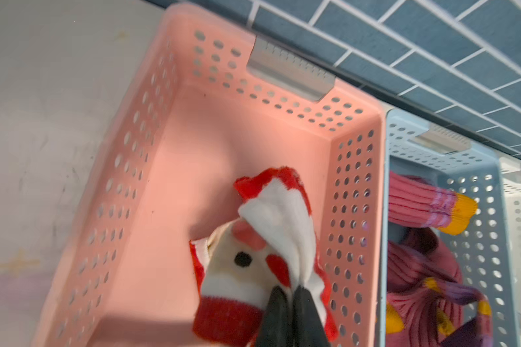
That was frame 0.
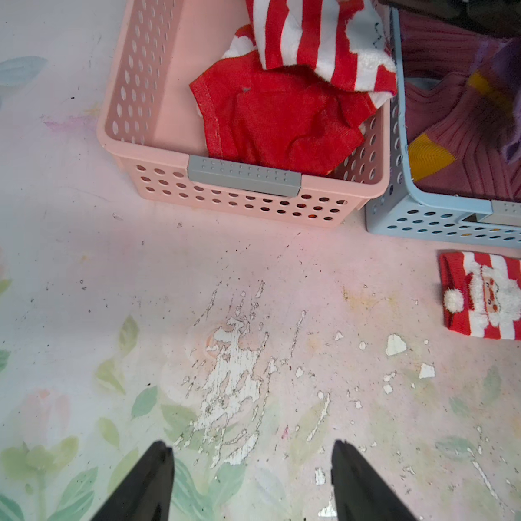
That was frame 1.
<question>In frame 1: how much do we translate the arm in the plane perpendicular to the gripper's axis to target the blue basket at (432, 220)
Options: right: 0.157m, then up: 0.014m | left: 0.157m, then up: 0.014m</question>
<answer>right: 0.157m, then up: 0.014m</answer>
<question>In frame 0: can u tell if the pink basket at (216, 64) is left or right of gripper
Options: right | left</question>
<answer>left</answer>
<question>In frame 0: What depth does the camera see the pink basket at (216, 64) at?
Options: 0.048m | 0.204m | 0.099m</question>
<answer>0.204m</answer>
